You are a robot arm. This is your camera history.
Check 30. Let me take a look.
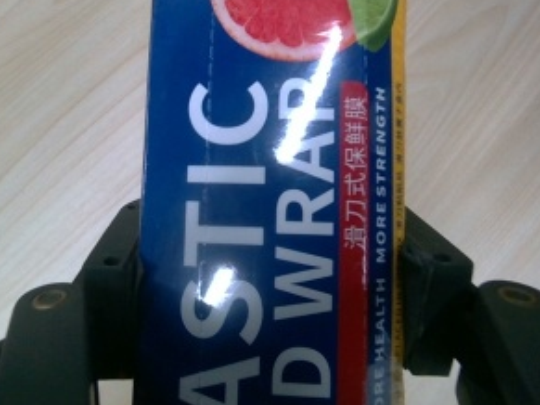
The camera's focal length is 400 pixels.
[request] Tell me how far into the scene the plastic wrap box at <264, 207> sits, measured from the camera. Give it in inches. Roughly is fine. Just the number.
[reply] 3
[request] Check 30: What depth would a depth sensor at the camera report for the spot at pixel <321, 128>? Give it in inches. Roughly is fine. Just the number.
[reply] 3
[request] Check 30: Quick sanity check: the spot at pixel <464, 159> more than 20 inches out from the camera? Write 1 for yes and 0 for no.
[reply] 0
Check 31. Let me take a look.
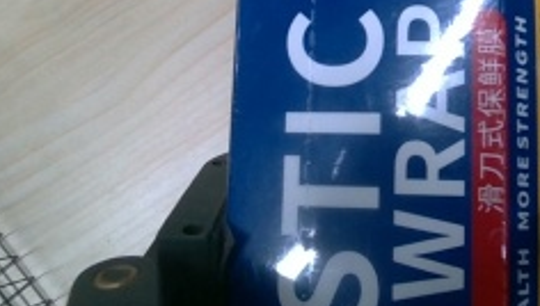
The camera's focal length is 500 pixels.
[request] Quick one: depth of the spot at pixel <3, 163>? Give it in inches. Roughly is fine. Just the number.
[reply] 10
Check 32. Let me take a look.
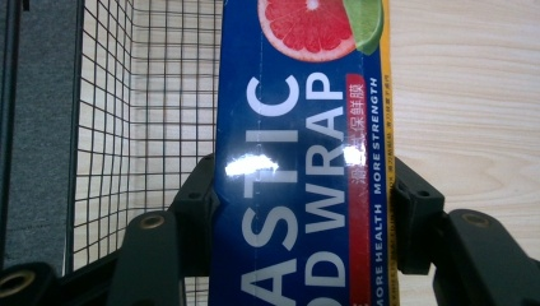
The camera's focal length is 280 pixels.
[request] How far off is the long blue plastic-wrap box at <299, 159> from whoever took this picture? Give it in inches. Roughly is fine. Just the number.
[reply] 3
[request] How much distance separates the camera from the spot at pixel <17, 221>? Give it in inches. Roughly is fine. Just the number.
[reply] 33
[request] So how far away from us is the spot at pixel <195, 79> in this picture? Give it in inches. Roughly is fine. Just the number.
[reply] 9
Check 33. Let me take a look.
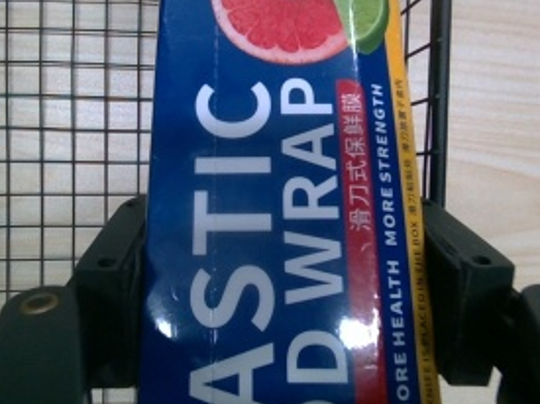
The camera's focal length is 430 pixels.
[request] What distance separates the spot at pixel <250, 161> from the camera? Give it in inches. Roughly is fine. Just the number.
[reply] 3
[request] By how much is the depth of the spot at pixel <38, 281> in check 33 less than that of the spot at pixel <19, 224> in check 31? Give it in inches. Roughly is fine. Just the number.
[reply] 4
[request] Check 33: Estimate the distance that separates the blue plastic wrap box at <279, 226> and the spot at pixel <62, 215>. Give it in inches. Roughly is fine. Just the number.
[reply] 5
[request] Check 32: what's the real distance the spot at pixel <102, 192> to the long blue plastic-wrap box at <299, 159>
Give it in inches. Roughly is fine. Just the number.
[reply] 8
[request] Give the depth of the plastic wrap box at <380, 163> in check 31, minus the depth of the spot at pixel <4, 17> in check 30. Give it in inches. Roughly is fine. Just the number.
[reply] -5
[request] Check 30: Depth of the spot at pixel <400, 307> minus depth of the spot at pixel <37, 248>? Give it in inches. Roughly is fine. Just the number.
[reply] -5
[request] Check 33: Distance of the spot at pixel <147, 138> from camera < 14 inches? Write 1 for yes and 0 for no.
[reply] 1
